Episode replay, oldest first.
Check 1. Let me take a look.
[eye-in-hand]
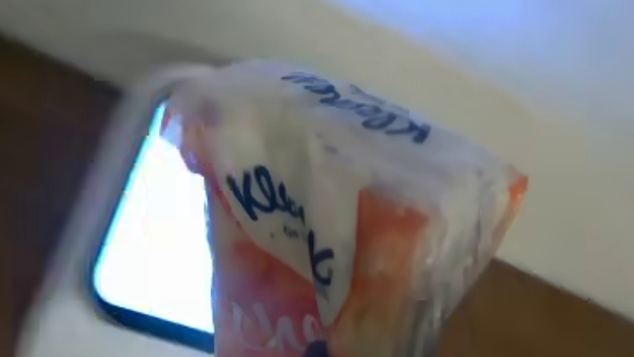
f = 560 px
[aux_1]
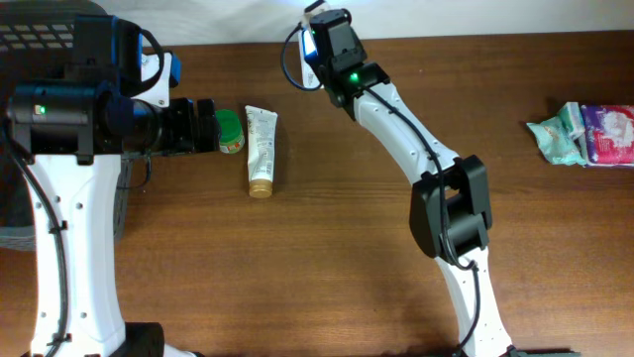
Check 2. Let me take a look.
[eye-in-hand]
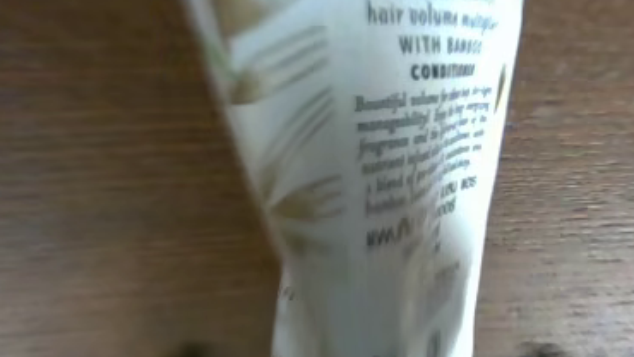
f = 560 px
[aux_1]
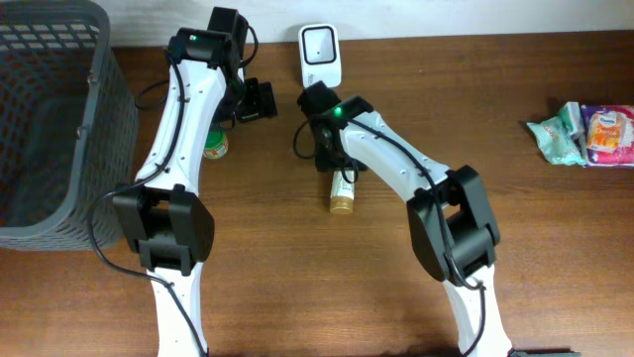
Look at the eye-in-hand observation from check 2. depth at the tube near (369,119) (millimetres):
77
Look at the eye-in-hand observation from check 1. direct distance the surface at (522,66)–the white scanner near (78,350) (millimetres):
187
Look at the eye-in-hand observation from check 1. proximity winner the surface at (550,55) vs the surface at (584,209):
surface at (550,55)
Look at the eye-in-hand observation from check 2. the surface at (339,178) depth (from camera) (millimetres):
78
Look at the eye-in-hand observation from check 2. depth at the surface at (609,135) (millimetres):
115
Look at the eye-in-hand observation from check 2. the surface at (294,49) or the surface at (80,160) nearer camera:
surface at (294,49)
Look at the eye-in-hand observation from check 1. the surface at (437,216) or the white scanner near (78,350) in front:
surface at (437,216)
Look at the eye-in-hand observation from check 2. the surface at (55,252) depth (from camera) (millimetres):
124
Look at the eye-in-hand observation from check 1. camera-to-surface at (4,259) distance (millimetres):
239
